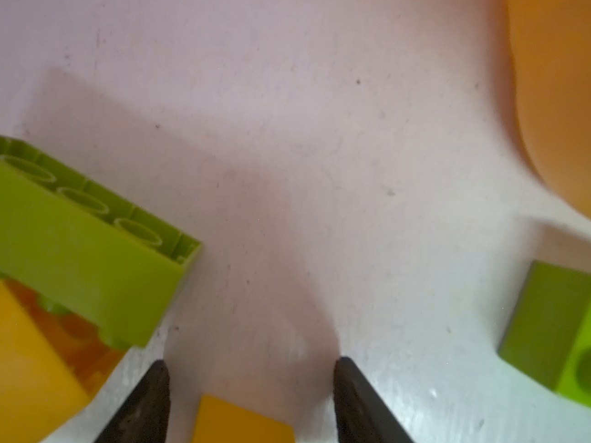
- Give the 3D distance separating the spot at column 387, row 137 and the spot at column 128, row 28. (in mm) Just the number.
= 85
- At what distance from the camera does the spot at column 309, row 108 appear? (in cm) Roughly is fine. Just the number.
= 9
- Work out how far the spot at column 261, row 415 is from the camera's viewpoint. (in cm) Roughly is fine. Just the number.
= 10
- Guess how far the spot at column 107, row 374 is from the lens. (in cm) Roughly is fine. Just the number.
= 7
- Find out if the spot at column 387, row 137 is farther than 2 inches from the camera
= yep
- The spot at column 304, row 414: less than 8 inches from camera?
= yep
